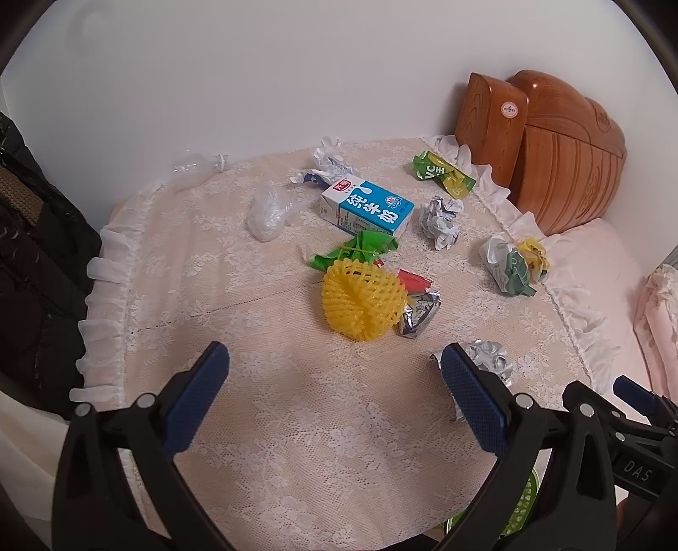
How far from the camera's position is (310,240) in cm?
33.3

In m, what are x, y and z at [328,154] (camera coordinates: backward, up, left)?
(-0.378, 0.190, 0.009)

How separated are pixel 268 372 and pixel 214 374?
0.158 meters

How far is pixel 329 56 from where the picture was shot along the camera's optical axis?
318 mm

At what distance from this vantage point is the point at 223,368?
0.101 m

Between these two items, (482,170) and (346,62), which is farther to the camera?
(482,170)

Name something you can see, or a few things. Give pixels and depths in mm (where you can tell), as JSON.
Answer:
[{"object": "blue milk carton", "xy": [368, 208], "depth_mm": 307}, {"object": "clear bottle", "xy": [197, 168]}, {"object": "yellow foam net", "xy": [360, 301]}, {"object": "lace-covered round table", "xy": [263, 424]}]

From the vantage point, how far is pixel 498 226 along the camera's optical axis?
0.360m

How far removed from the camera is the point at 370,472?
0.603ft

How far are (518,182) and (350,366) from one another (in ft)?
1.923

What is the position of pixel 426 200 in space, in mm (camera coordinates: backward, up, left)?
(-385, 120, -147)

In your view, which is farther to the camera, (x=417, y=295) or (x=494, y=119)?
(x=494, y=119)

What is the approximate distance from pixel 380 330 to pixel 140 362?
0.273 meters

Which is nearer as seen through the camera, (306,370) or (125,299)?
(306,370)

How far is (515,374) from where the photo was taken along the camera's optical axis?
0.749ft

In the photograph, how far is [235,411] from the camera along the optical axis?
21.5 centimetres

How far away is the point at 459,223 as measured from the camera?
360 mm

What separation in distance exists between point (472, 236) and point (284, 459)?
0.369 metres
